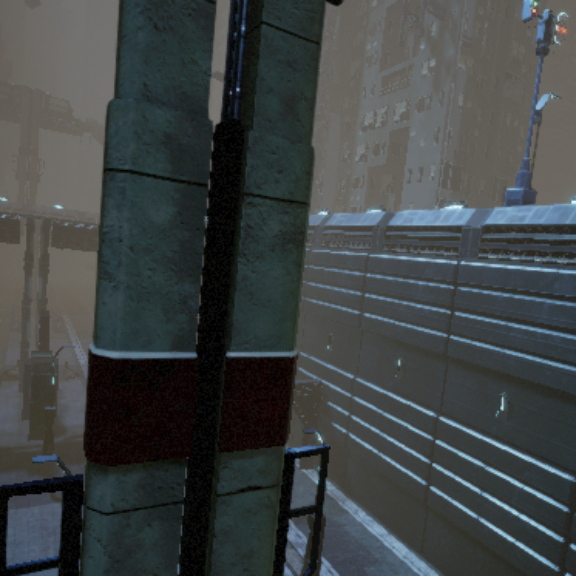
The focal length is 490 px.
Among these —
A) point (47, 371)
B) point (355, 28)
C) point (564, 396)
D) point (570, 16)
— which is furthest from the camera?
point (570, 16)

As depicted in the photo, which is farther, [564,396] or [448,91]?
[448,91]

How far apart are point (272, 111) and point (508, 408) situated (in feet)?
45.4

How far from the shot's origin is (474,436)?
16.5 m

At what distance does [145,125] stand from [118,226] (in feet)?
3.22

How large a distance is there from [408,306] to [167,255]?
16427 mm

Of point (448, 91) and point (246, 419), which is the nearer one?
point (246, 419)

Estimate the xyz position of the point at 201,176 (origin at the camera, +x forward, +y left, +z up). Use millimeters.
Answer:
(5272, 828, 1106)

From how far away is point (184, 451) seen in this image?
544 centimetres

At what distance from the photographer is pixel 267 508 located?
5.97 metres

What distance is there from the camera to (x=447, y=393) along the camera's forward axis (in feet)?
59.6

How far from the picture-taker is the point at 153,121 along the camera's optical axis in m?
5.04

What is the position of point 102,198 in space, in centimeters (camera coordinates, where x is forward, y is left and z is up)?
(531, 178, 87)

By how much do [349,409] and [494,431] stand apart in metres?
9.02

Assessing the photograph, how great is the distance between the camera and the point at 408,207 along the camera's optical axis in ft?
141

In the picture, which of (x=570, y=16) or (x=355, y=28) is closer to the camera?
(x=355, y=28)

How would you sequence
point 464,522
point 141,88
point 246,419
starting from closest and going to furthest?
1. point 141,88
2. point 246,419
3. point 464,522

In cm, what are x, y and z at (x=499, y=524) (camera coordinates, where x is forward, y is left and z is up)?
(1519, -707, -791)

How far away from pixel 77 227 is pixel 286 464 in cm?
3398

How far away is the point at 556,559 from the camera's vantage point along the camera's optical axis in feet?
43.4

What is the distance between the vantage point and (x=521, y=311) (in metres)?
15.1

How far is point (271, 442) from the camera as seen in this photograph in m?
5.86

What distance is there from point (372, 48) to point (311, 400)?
38.8 m
